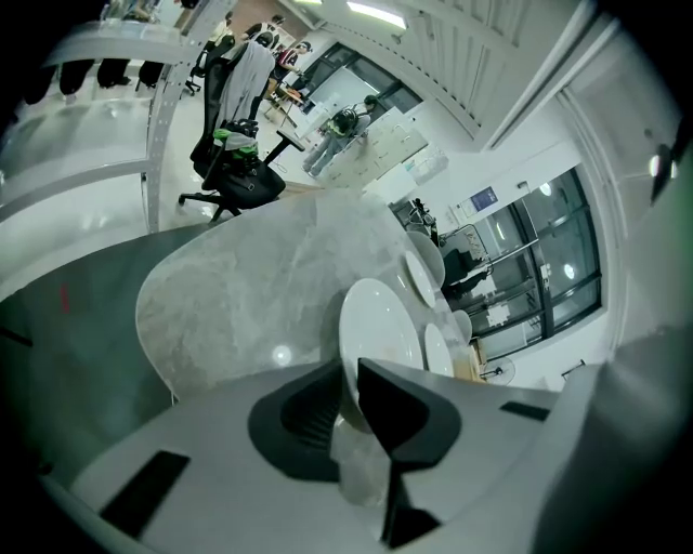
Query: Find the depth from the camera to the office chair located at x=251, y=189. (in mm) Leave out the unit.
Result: 798
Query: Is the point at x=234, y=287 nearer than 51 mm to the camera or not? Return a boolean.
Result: False
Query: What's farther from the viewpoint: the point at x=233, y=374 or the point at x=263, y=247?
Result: point at x=263, y=247
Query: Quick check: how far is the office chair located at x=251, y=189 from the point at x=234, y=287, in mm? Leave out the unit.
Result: 1013
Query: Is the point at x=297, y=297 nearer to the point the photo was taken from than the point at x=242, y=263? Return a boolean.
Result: False
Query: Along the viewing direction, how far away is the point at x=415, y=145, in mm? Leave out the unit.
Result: 2022
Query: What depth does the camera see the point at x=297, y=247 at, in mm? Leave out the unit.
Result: 129
